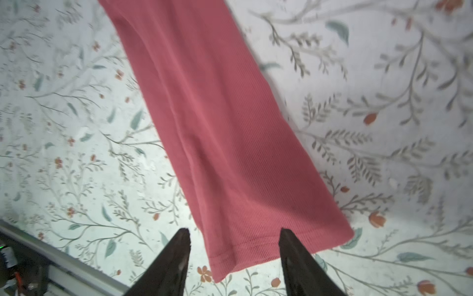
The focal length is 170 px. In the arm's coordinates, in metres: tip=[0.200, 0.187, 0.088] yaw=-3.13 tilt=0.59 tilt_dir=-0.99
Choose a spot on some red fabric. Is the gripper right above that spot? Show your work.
Red fabric: pixel (252, 183)
Going straight down, the gripper lands at: (257, 201)
Offset right in the image ~ -0.005 m
Offset up in the image ~ 0.016 m
Image right, in the arm's axes = (cos(yaw), sin(yaw)) = (cos(-3.13), sin(-3.13)) = (-1.000, -0.012)
Image up, in the arm's axes = (-sin(yaw), cos(yaw)) = (0.012, -1.000)
Move = offset right * image right + offset up * image up = -0.005 * (-1.000, -0.012) + 0.016 * (0.012, -1.000) = (0.005, -0.016) m
Goal = tip + move = (0.200, 0.187) + (0.005, -0.016) = (0.205, 0.171) m
Length of the move = sqrt(0.005**2 + (-0.016)**2) = 0.017 m
Lined up (within 0.02 m)? 0.017 < 0.02, so yes
